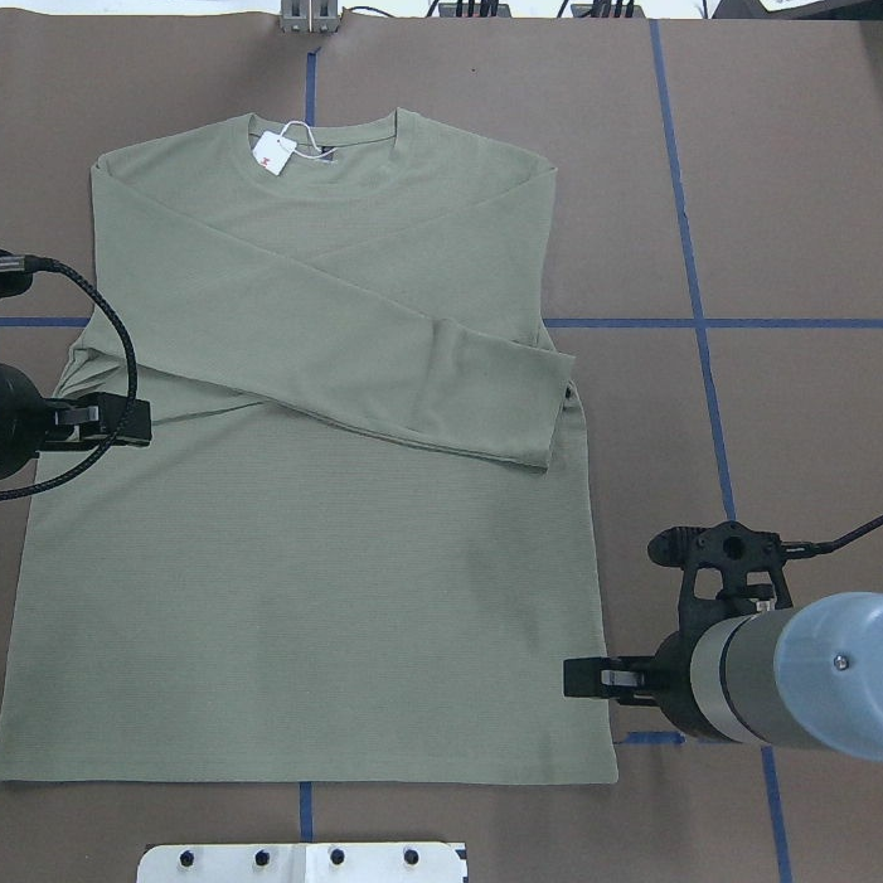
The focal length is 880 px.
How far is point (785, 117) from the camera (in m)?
0.995
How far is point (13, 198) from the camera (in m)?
0.943
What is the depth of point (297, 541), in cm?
81.6
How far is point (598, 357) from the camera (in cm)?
89.1
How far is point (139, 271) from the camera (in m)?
0.907
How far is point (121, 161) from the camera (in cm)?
95.8
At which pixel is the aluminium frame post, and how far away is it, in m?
(309, 4), 0.991 m
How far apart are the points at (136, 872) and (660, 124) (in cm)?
91.8
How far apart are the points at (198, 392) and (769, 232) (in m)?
0.626
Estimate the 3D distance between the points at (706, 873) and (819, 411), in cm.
44.3
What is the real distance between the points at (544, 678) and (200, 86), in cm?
73.5
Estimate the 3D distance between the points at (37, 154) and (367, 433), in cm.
48.8
